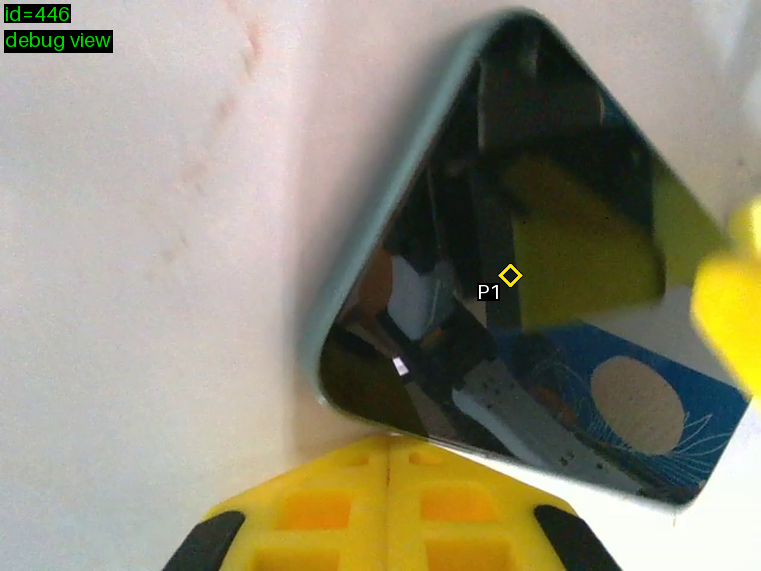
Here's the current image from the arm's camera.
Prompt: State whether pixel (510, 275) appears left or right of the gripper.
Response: Right.

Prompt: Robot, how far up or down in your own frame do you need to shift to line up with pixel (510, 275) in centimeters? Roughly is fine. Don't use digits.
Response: Up: four centimetres.

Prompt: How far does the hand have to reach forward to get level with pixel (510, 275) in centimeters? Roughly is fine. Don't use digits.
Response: One centimetre.

